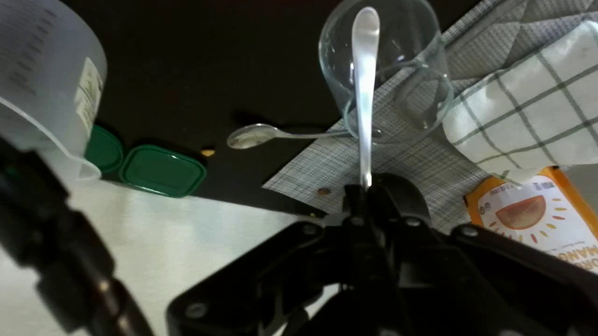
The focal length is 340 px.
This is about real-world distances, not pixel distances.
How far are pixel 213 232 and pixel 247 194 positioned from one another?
0.233 ft

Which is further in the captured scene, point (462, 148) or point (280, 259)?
point (462, 148)

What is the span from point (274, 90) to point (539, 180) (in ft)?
1.175

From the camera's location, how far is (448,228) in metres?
0.598

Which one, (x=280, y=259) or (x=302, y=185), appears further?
(x=302, y=185)

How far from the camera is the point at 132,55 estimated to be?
0.990 feet

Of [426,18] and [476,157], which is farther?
[476,157]

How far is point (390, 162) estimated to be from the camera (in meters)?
0.443

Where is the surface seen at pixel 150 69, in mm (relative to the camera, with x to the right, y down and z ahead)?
(-138, -92, 315)

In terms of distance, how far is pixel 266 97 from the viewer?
0.348 m

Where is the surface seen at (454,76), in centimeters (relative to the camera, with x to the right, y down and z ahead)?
(14.7, -8.9, 32.9)

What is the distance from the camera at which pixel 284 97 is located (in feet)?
1.146

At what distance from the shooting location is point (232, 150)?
1.343ft

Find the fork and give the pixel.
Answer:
(366, 88)

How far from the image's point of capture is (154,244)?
1.448 feet

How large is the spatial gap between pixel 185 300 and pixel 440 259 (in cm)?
7.0

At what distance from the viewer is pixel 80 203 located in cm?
42.9

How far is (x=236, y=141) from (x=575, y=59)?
314mm
